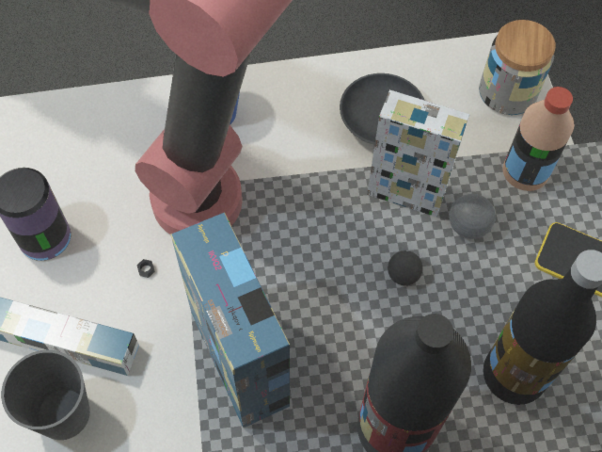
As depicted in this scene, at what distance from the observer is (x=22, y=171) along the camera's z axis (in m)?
1.017

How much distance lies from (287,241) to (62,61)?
120.4 cm

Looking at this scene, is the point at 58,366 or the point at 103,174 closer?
the point at 58,366

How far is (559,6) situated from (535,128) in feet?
4.205

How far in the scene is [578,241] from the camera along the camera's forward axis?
1110 mm

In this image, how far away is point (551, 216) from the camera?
1.136 meters

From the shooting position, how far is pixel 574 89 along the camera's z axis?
208.1 centimetres

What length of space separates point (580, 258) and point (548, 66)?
0.433 meters

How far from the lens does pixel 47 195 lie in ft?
3.303

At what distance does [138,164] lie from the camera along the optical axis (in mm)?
1011

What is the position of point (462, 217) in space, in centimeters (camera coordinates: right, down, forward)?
(19.7, -1.0, 107.9)

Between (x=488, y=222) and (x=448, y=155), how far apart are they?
0.122 m

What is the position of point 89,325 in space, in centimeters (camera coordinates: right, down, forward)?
(-24.3, 11.4, 101.6)

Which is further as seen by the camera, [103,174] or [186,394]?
[103,174]

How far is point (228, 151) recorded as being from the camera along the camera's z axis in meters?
1.029

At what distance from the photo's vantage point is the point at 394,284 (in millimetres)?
1089

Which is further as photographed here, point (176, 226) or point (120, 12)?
point (120, 12)
